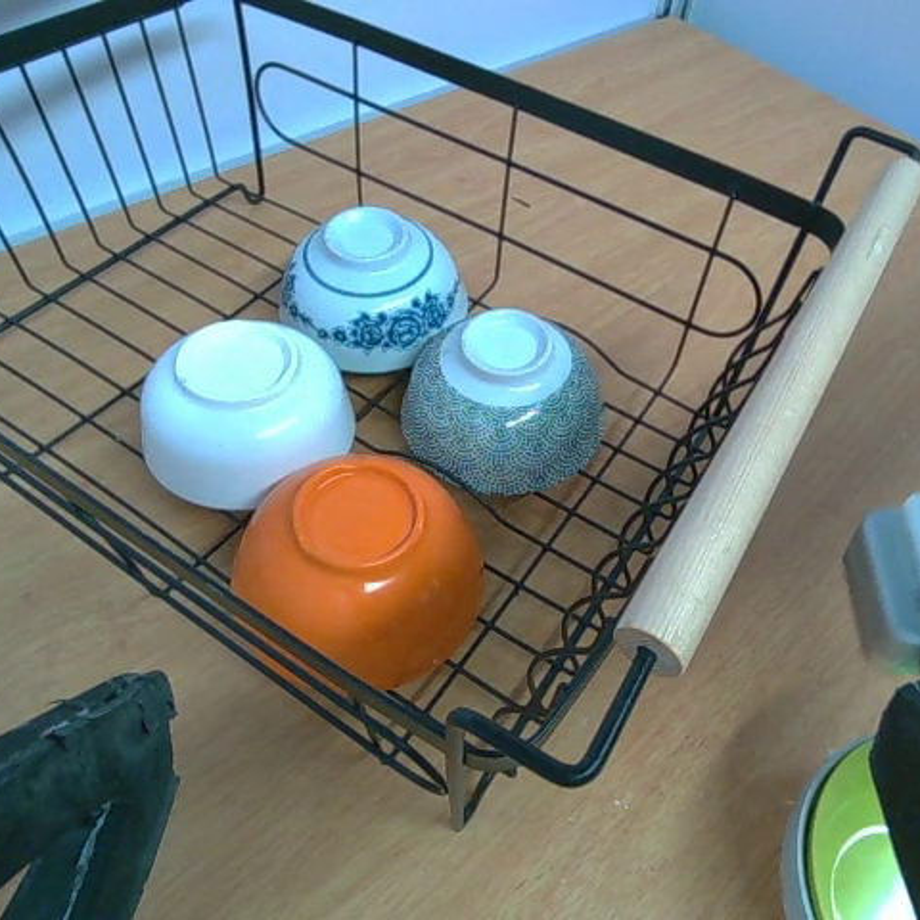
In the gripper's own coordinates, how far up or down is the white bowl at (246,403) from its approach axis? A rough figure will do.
down: 0.06 m
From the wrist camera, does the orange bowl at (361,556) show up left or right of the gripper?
left
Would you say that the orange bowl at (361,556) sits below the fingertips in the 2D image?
no
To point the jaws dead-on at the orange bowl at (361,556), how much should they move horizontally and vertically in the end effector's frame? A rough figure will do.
left: 0.07 m; down: 0.10 m
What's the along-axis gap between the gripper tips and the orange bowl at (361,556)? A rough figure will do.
0.19 m
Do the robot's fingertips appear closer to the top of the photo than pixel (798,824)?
yes
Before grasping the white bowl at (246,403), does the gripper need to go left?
yes
